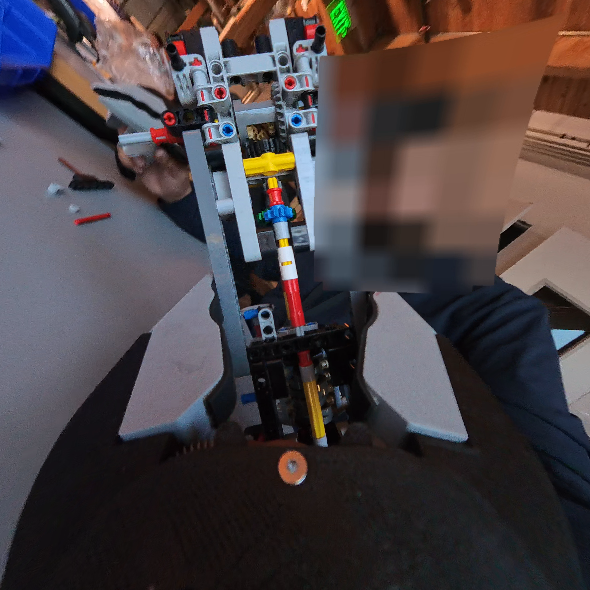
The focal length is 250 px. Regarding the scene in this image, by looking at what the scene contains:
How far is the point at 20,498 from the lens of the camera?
0.10 metres

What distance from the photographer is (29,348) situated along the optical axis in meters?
0.14

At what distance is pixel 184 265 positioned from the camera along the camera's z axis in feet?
1.21

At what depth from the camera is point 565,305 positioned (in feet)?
6.56

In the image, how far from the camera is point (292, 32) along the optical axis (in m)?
0.12

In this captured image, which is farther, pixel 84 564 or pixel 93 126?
pixel 93 126

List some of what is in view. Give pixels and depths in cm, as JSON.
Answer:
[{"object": "brick-built chassis", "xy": [255, 178], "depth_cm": 12.0}, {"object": "grey table", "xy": [64, 303], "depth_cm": 17.7}, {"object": "yellow cross-piece", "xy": [268, 163], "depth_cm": 11.5}, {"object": "loose red pin", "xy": [92, 218], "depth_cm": 26.7}, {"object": "dark blue sleeve", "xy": [478, 335], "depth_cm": 29.8}, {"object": "blue gear", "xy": [277, 214], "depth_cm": 11.6}]

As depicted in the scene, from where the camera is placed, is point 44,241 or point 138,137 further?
point 44,241

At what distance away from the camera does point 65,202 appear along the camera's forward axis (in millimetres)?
259

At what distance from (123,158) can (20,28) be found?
23.1cm

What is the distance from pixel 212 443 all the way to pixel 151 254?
0.30 metres

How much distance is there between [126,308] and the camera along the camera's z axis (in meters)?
0.22

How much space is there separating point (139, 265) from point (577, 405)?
113.01 inches

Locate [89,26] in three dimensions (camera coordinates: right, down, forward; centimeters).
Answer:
(-48.4, -63.2, 58.2)

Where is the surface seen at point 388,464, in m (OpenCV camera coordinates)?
(0.019, 0.034, 0.050)

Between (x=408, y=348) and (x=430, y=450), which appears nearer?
(x=430, y=450)

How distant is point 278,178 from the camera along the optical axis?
4.81 inches

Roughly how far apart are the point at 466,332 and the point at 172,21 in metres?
7.74
